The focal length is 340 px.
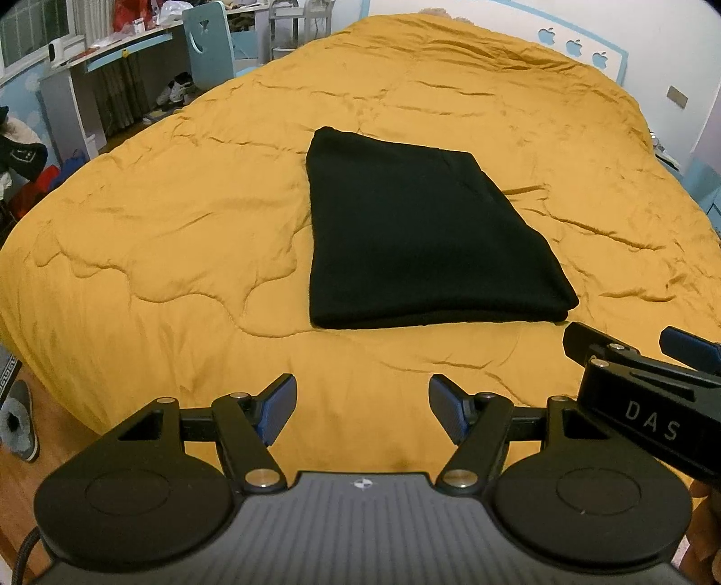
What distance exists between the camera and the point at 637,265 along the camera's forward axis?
0.425 metres

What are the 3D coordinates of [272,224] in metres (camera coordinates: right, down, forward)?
(-0.105, -0.088, 0.388)

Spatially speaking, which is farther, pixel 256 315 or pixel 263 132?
pixel 263 132

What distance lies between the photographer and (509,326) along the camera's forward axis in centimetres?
32.4

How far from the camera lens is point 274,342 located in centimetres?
28.3

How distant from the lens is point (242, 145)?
1.676 ft

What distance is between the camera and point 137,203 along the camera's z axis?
38.3cm

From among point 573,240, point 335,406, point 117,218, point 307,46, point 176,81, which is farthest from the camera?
point 176,81

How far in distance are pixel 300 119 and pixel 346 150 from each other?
177 mm

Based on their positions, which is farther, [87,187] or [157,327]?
[87,187]

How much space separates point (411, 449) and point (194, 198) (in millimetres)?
402

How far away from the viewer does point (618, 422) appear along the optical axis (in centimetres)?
8.7

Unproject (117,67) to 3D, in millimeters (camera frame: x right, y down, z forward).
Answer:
(-1883, -1787, 1596)

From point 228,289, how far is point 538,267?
1.128ft

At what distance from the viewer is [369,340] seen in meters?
0.296

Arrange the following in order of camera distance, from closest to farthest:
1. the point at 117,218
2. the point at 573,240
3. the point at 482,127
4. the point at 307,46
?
the point at 117,218, the point at 573,240, the point at 482,127, the point at 307,46

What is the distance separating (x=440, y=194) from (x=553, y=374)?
10.75 inches

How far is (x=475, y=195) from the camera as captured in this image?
1.458 feet

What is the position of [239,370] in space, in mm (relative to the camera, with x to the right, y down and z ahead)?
(-101, 60, 263)

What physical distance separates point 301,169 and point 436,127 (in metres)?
0.355

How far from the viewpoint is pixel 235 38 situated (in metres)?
1.492

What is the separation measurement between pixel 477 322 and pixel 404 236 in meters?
0.123

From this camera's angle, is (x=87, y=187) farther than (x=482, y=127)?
No
